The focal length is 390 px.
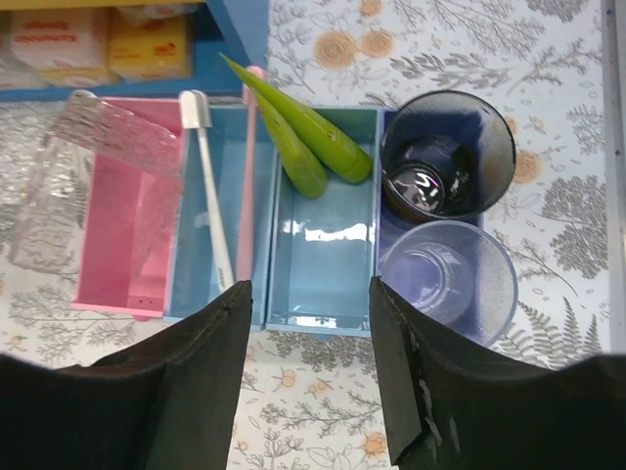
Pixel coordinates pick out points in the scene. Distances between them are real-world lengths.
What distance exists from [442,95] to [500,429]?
227 millimetres

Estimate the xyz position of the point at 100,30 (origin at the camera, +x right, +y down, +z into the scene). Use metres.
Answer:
(-0.184, -0.180, 0.328)

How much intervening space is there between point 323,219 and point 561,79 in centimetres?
25.3

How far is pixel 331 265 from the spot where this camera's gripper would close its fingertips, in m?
0.196

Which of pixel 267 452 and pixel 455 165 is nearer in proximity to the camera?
pixel 455 165

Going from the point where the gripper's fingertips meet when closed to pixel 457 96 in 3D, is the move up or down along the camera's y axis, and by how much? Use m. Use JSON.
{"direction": "up", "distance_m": 0.108}

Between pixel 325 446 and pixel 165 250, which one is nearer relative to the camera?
pixel 325 446

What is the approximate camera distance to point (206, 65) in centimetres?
36.3

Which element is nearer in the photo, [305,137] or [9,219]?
[305,137]

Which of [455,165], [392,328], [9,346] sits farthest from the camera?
[9,346]

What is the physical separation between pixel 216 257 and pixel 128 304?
8.5cm

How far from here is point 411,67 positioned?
0.360m

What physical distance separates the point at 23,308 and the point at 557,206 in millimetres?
507

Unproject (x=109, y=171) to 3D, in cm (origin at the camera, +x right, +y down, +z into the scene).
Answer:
(-17.1, -5.6, 31.9)

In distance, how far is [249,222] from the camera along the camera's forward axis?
1.049ft

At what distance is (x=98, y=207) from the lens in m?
0.308

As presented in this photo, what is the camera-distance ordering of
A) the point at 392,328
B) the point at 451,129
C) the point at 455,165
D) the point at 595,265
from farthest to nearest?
the point at 595,265 → the point at 455,165 → the point at 451,129 → the point at 392,328

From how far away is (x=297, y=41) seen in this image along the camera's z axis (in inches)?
14.62

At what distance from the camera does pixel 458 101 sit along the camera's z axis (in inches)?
9.51

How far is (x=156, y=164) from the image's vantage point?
0.855 ft

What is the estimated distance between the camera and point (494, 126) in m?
0.241

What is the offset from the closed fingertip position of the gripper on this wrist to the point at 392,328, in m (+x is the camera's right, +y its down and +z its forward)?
(0.022, 0.004, -0.048)

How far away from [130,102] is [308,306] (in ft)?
0.735

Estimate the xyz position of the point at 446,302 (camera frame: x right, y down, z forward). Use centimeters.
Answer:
(10.4, 4.9, 29.9)

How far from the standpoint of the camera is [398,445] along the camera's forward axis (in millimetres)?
96

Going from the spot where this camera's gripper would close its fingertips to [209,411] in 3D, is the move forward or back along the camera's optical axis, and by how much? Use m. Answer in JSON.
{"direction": "back", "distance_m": 0.061}

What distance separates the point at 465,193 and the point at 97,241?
0.290 metres
